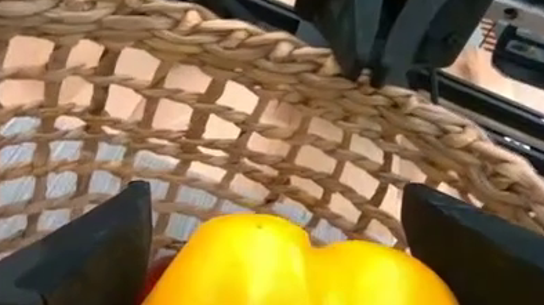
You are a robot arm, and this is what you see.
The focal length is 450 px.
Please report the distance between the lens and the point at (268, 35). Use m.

Roughly 0.174 meters

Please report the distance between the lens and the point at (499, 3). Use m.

Roughly 0.199 meters

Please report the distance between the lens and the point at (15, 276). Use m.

Roughly 0.060 meters

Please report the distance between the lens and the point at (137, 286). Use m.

Roughly 0.092 meters

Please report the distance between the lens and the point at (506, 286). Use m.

Roughly 0.076 meters

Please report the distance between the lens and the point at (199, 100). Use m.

Roughly 0.206 meters

